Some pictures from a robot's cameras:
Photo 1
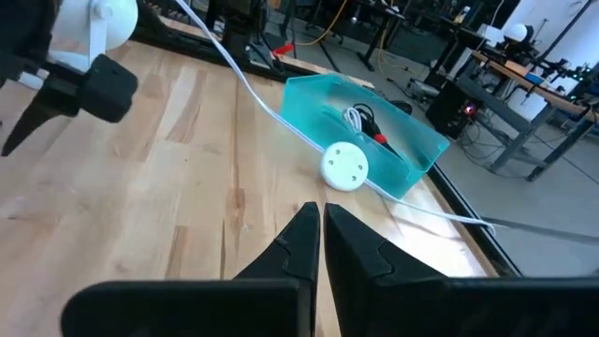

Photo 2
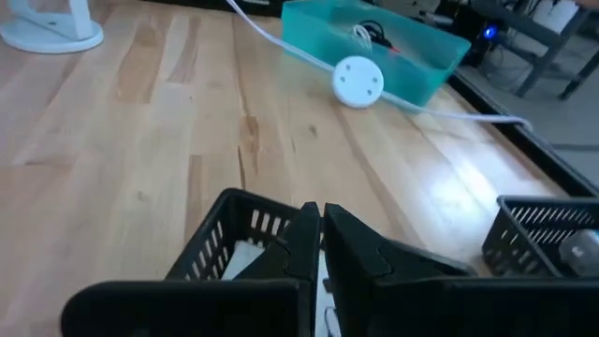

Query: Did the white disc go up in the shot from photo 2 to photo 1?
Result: No
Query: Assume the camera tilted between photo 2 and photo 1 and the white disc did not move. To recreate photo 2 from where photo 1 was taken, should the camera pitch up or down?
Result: Down
